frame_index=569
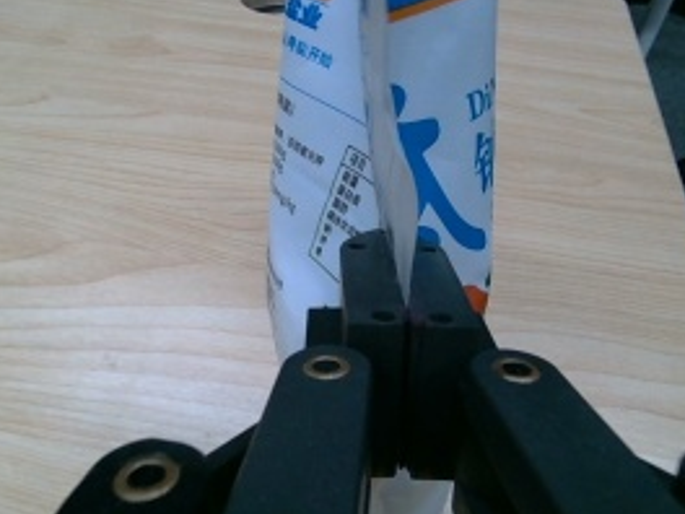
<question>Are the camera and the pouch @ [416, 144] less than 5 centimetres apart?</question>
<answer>No.</answer>
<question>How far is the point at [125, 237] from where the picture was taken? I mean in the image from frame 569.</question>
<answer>24.3 centimetres.</answer>
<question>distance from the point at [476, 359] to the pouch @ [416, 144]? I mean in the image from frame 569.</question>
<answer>4.8 centimetres.</answer>
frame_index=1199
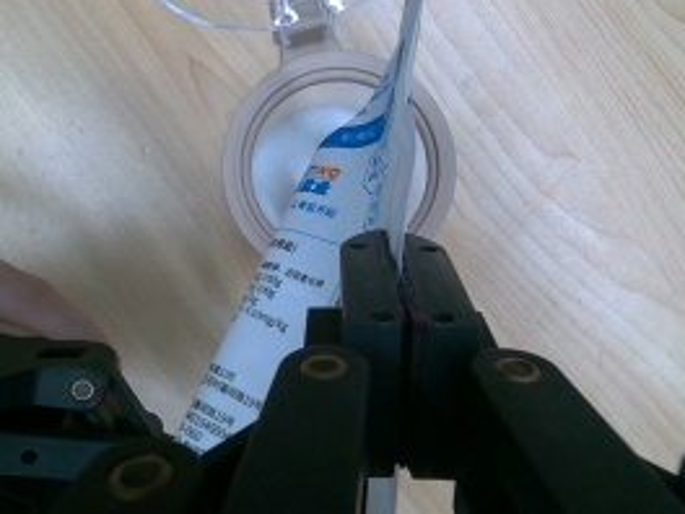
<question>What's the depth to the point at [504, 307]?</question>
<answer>29.0 centimetres.</answer>
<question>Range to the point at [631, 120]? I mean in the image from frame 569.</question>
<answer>31.2 centimetres.</answer>
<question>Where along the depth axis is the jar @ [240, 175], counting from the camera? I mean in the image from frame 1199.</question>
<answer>18.8 centimetres.</answer>
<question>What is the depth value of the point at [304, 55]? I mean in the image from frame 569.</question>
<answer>11.7 centimetres.</answer>
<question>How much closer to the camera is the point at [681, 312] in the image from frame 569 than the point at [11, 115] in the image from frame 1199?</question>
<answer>4.4 centimetres.</answer>
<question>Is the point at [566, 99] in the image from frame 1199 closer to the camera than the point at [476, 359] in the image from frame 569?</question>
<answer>No.</answer>
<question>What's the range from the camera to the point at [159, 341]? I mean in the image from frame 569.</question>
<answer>21.0 centimetres.</answer>
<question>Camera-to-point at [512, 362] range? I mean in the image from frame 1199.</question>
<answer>7.7 centimetres.</answer>
